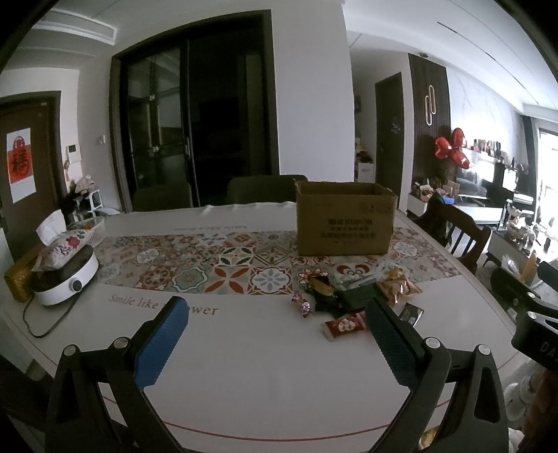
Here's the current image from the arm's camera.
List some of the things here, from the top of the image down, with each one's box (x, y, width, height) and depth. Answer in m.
red balloon: [434, 137, 18, 23], 1.935 m
brown wooden chair: [227, 175, 80, 29], 0.935 m
brown cardboard box: [296, 181, 101, 74], 0.453 m
brown wooden chair: [132, 182, 61, 30], 0.950 m
white plastic basket: [67, 216, 39, 32], 0.627 m
pink wrapped candy: [292, 291, 19, 27], 0.336 m
small black packet: [399, 302, 25, 25], 0.296 m
red candy packet: [321, 314, 44, 27], 0.292 m

